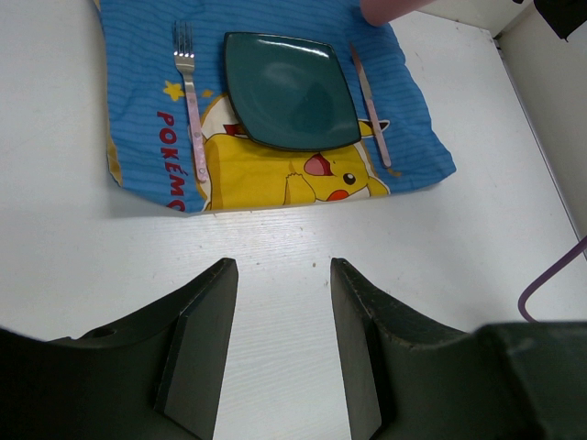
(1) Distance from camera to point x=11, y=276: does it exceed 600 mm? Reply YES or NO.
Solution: NO.
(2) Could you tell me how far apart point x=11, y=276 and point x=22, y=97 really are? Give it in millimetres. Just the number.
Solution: 184
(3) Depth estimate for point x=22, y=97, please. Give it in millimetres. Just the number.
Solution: 361
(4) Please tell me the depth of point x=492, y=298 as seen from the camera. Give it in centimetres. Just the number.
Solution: 53.4
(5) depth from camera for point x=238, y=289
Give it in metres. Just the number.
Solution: 0.387
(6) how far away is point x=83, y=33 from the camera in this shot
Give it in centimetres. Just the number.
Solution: 41.1
